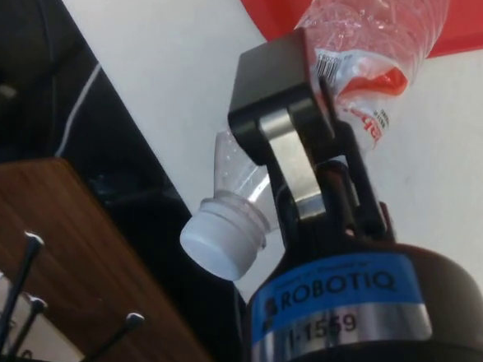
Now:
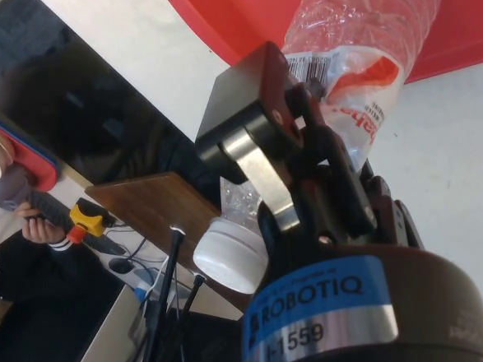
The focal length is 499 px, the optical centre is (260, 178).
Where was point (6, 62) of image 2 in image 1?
out of view
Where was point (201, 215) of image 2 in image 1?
[79, 217]
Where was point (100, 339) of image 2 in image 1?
out of view
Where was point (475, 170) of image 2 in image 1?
[435, 157]
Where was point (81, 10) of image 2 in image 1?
out of view
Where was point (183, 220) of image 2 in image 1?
[50, 223]
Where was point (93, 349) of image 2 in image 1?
out of view
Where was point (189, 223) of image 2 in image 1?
[56, 228]
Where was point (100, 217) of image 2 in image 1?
out of view
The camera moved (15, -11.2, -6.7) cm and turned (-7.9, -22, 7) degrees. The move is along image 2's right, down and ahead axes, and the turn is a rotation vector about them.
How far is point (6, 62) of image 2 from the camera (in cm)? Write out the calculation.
Same point in image 1: out of view, so can't triangulate
Depth by eye ≈ 178.2 cm
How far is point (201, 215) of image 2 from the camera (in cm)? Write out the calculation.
Same point in image 1: (79, 217)
Lens distortion: small
Without the rotation = (79, 217) rotated by (7.9, 22, -7) degrees = (280, 156)
Parallax in x = 280 - 201 = 79 px
Pixels from centre = 280 - 260 = 20 px
Depth = (focal length × move right - pixels from centre × move ahead) / parallax = (499 × 15 - 20 × (-6.7)) / 79 = (7485 - (-134)) / 79 = 7619 / 79 = 96.4 cm
